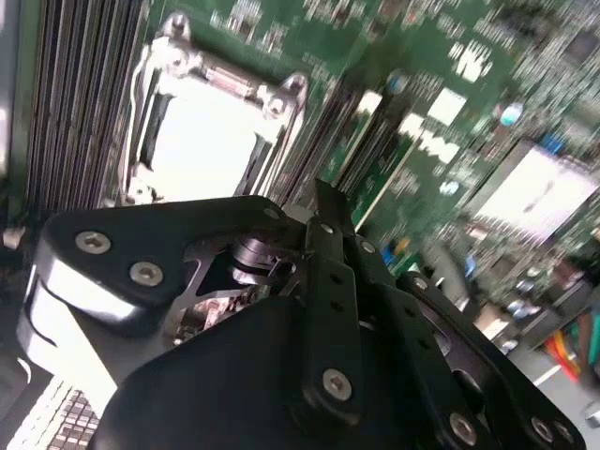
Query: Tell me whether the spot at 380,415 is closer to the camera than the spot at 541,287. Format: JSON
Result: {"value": true}
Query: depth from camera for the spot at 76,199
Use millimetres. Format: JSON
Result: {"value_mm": 202}
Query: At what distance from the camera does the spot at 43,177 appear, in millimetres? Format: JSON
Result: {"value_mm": 195}
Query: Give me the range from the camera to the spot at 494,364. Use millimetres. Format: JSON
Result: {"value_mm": 97}
